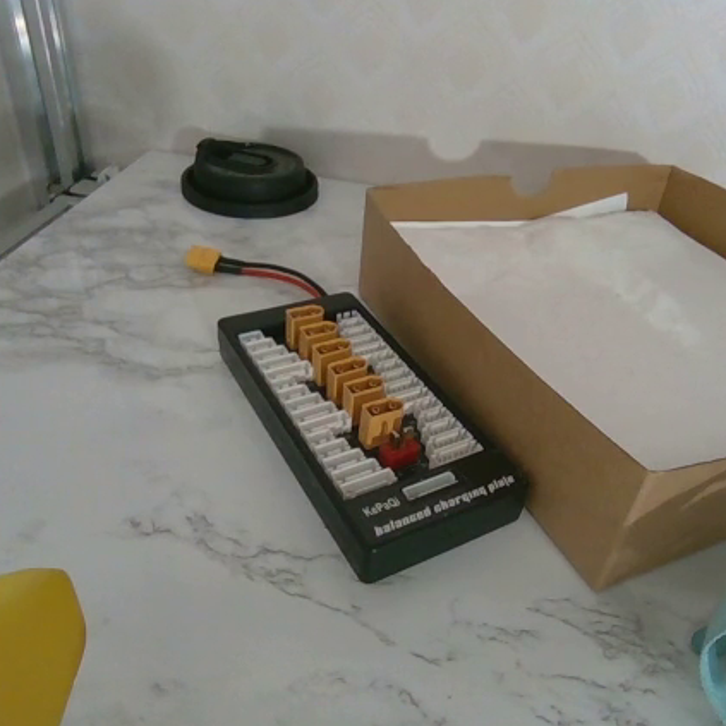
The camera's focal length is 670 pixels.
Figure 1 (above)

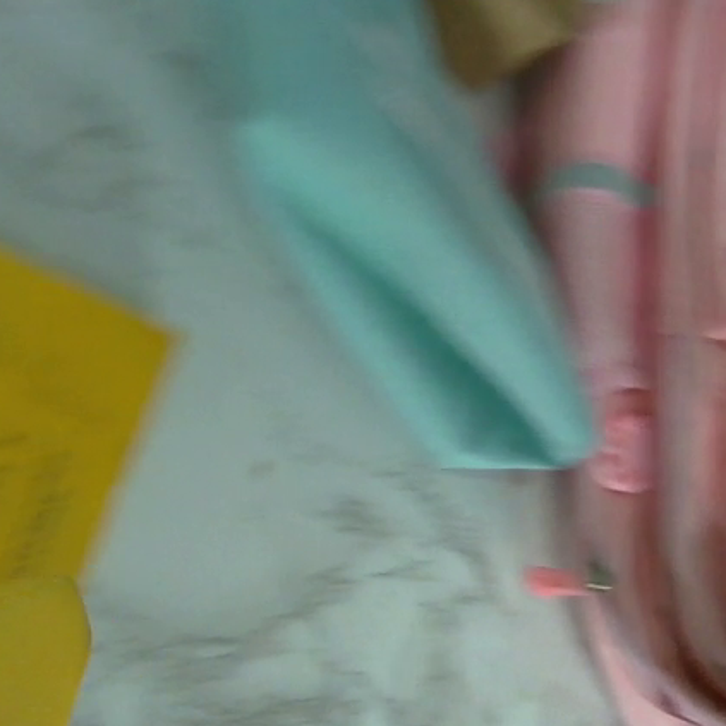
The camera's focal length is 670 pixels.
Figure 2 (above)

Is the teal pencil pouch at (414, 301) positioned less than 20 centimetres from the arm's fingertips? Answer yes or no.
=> Yes
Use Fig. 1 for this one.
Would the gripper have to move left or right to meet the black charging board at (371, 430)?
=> left
